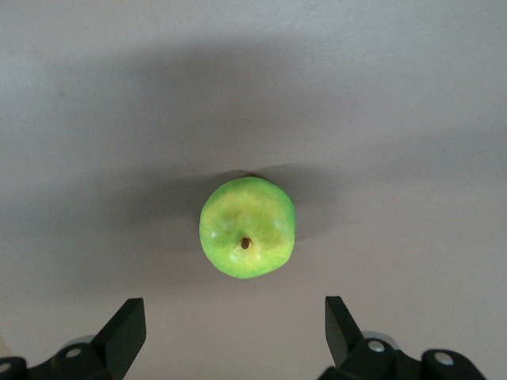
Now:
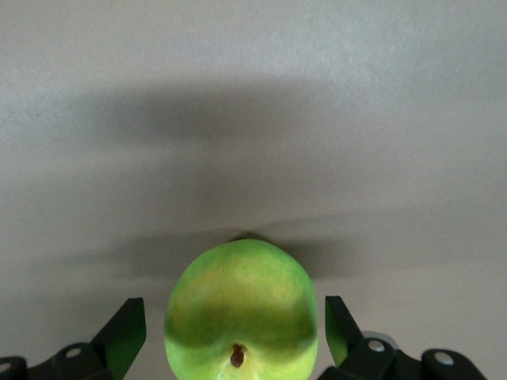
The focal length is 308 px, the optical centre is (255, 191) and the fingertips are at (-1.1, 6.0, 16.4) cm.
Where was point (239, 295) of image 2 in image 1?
[246, 206]
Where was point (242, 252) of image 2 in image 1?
[246, 182]
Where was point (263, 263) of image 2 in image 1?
[260, 188]
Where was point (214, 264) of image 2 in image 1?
[229, 189]
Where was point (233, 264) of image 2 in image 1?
[241, 188]
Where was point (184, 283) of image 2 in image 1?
[211, 201]
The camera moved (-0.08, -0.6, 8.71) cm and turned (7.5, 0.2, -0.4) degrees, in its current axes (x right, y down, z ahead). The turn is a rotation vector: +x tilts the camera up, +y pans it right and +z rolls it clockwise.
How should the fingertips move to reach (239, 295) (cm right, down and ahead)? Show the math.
Match in image 1: (246, 206)
Lens distortion: small
With the camera's turn undone = (246, 206) rotated by (-7.5, -0.2, 0.4) degrees = (245, 247)
Parallax in y = 247 - 295 = -48 px
Pixels from centre = 247 - 191 = 56 px
Depth = (focal length · move down - pixels from centre · move ahead) / parallax = (308 · (-0.6) - 56 · 8.71) / (-48) = (-184.8 - 487.76) / (-48) = -672.56 / (-48) = 14.0 cm
Right of the camera = (x - centre x) · depth / focal length = (239 - 255) · 14.0 / 308 = -0.7 cm
Down from the camera = (y - centre y) · depth / focal length = (295 - 191) · 14.0 / 308 = 4.7 cm
Offset = (right, down, depth) - fingertips = (-0.7, 4.7, 14.0) - (-1.1, 6.0, 16.4) = (0.4, -1.3, -2.4) cm
If I closed now, would that point be between the fingertips? maybe
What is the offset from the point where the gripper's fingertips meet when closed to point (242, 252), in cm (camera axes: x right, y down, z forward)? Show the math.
Match in image 1: (246, 182)
Lens distortion: small
With the camera's turn undone = (246, 182) rotated by (-7.5, -0.2, 0.4) degrees = (245, 222)
Parallax in y = 222 - 252 = -30 px
Pixels from centre = 222 - 191 = 31 px
Depth = (focal length · move down - pixels from centre · move ahead) / parallax = (308 · (-0.6) - 31 · 8.71) / (-30) = (-184.8 - 270.01) / (-30) = -454.81 / (-30) = 15.2 cm
Right of the camera = (x - centre x) · depth / focal length = (242 - 255) · 15.2 / 308 = -0.6 cm
Down from the camera = (y - centre y) · depth / focal length = (252 - 191) · 15.2 / 308 = 3.0 cm
Offset = (right, down, depth) - fingertips = (-0.6, 3.0, 15.2) - (-1.1, 6.0, 16.4) = (0.5, -3.0, -1.2) cm
If I closed now, would that point be between the fingertips? no
